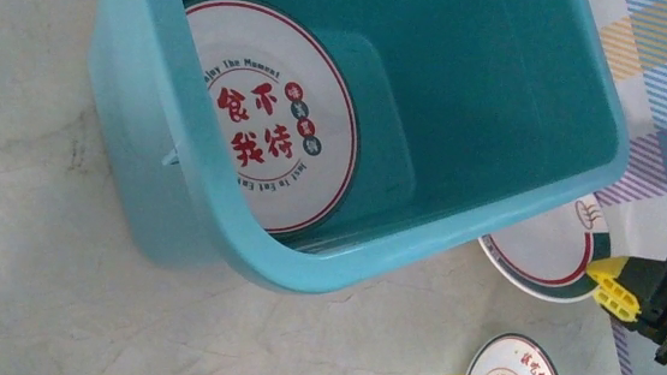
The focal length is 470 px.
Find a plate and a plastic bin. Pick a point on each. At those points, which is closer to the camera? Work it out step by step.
Plate: at (281, 101), depth ≈ 36.0 cm
Plastic bin: at (460, 39), depth ≈ 40.5 cm
Depths: 36.0 < 40.5
Closer to the camera: plate
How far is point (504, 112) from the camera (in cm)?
38.9
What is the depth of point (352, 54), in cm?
45.9
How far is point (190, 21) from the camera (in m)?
0.322
